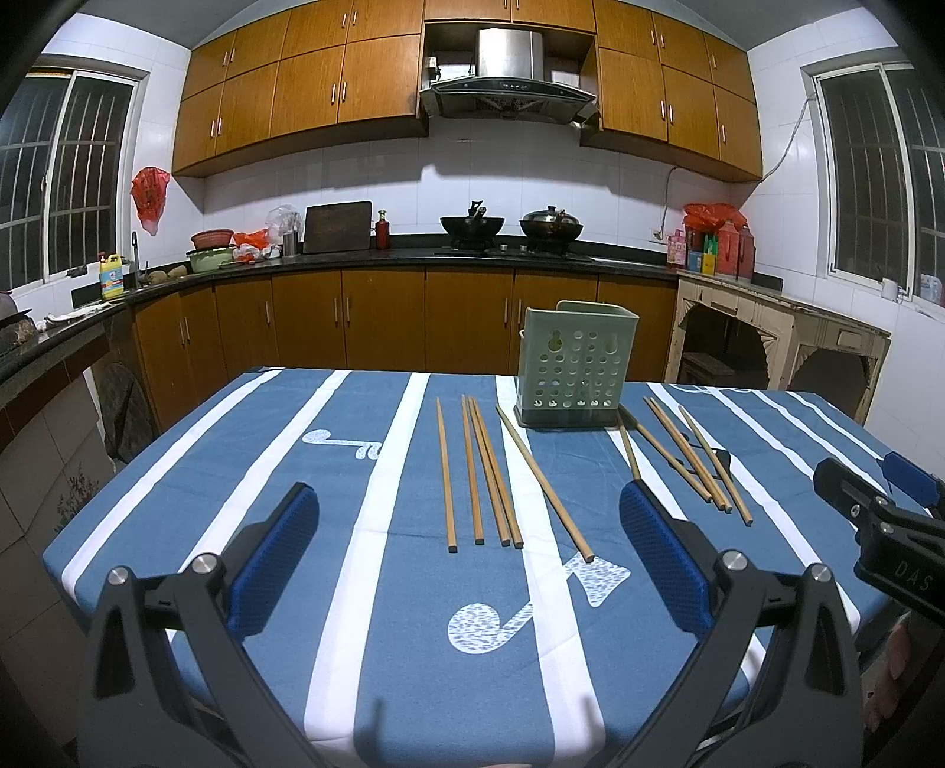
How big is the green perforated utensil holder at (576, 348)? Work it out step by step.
Real size ≈ 15.5 cm
Edges: (572, 426), (581, 301)
Size in the image = √((581 − 572)² + (426 − 301)²) = 125 px
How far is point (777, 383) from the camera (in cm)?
79.8
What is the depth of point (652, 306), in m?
1.499
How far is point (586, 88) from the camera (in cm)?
143.0
